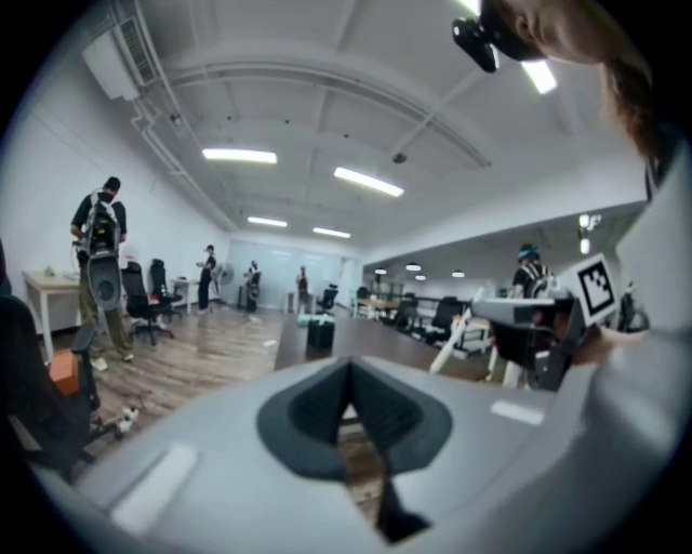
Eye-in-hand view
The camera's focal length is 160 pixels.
From the viewpoint of this photo, the surface at column 350, row 253 is 636 centimetres away.
Given the holder at pixel column 321, row 333 and the surface at column 444, row 222, the farther one from the lens is the surface at column 444, row 222.
Seen from the camera, of the surface at column 417, row 153 and the surface at column 301, row 188 the further one is the surface at column 301, row 188.
Relative to the camera, the surface at column 207, row 364 sits at a depth of 137 centimetres.
Comparing the surface at column 399, row 288 with the surface at column 205, row 183, the object at greater depth is the surface at column 399, row 288.
The surface at column 399, row 288 and the holder at pixel column 321, row 333 are 616 centimetres apart.
